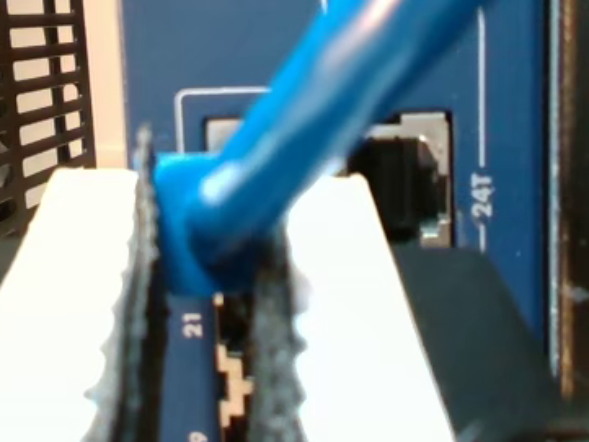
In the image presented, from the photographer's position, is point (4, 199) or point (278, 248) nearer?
point (278, 248)

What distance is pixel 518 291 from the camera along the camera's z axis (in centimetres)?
10.1

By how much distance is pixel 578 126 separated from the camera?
88 mm

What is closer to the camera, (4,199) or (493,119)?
(493,119)

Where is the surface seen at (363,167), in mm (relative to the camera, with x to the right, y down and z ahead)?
(7, -6, 102)

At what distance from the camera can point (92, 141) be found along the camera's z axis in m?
0.525

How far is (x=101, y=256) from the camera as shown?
0.291ft

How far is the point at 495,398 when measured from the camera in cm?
7.2

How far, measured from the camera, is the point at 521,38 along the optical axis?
0.316 feet

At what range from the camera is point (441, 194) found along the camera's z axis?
10.1 centimetres

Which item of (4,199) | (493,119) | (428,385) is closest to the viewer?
(428,385)

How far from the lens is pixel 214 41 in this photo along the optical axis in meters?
0.101

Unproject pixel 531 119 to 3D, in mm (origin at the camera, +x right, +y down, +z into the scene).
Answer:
(23, -10, 98)

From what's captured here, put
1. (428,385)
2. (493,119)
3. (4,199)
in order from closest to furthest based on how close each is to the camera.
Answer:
(428,385) → (493,119) → (4,199)

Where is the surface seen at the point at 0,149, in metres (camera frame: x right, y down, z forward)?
(-0.125, -0.031, 0.416)

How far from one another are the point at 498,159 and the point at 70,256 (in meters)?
0.043

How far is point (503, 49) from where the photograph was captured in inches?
3.81

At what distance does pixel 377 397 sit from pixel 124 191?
1.59 inches

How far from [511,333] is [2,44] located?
1.217ft

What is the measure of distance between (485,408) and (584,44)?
34mm

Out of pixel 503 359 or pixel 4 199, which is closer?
pixel 503 359
